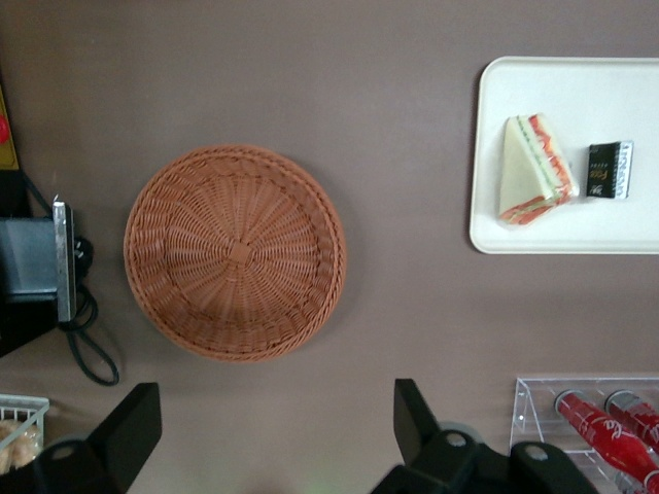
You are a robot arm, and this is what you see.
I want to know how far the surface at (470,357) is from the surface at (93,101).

25.9 in

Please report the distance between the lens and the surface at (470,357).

24.4 in

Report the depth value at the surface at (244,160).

20.0 in

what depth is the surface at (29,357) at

24.0 in

